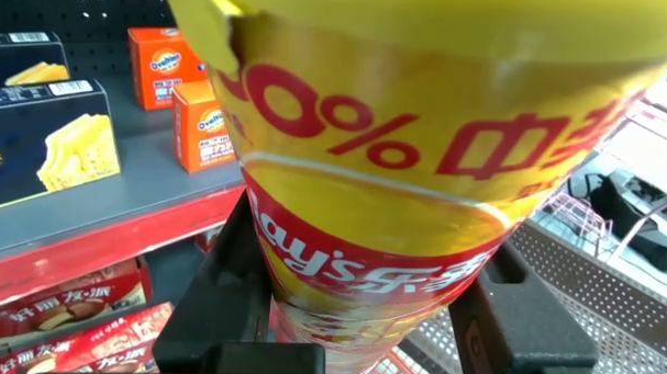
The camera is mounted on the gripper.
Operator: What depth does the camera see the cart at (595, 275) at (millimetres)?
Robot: roughly 571 millimetres
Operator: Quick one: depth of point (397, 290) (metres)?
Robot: roughly 0.074 metres
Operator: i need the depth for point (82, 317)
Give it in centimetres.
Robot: roughly 62.0 centimetres
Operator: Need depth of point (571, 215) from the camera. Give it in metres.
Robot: roughly 1.924 metres
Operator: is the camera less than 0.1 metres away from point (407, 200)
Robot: yep
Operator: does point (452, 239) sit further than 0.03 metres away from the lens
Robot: yep
